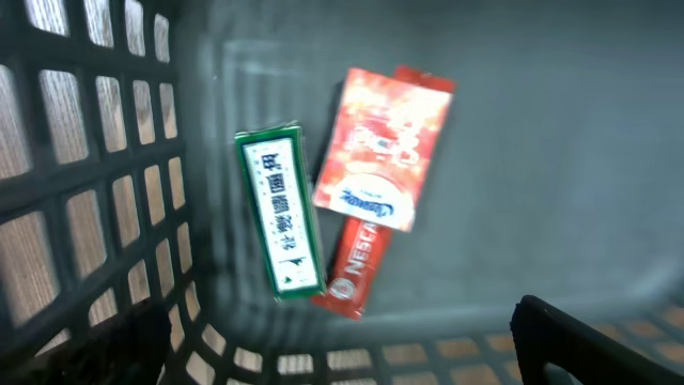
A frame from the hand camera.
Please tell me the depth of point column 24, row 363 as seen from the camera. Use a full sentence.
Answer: The z-distance from the camera to point column 24, row 363 is 9.3 centimetres.
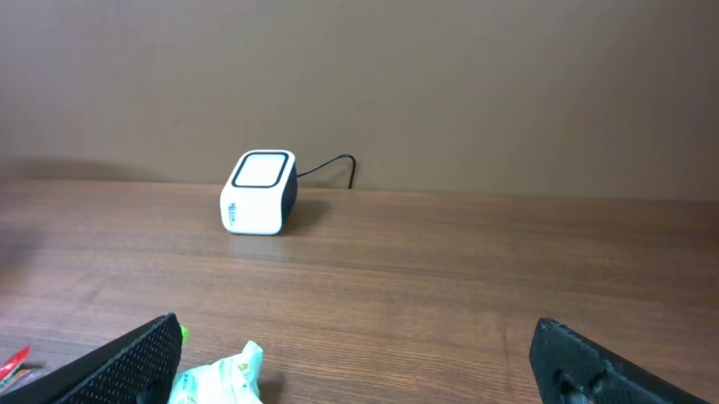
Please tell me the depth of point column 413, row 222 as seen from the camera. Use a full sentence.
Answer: The z-distance from the camera to point column 413, row 222 is 52.6 centimetres.
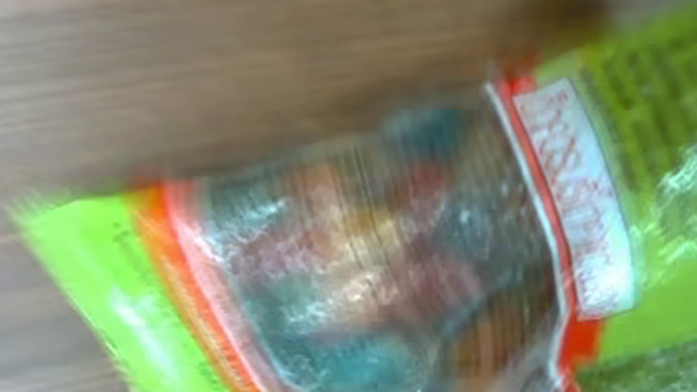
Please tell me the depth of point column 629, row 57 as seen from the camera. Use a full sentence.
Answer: The z-distance from the camera to point column 629, row 57 is 11.7 centimetres.
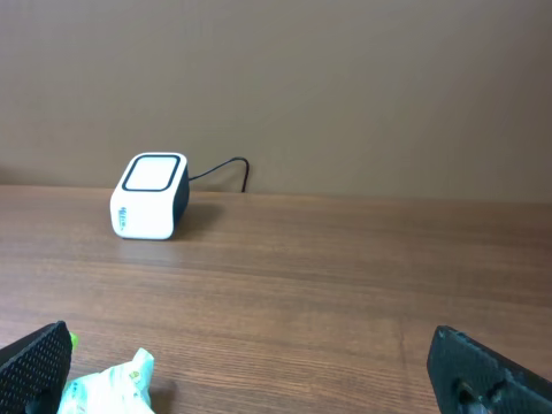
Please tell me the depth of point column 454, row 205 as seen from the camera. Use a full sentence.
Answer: The z-distance from the camera to point column 454, row 205 is 59.0 centimetres.
